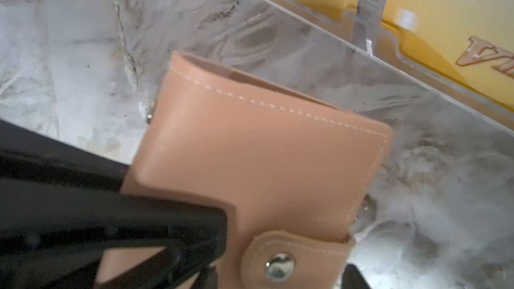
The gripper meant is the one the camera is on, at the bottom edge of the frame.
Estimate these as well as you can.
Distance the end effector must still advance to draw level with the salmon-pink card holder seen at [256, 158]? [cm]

1.2 centimetres

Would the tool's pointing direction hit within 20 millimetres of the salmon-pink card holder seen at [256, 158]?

Nope

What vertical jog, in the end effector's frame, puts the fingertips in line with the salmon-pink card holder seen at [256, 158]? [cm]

Up 3.5 centimetres

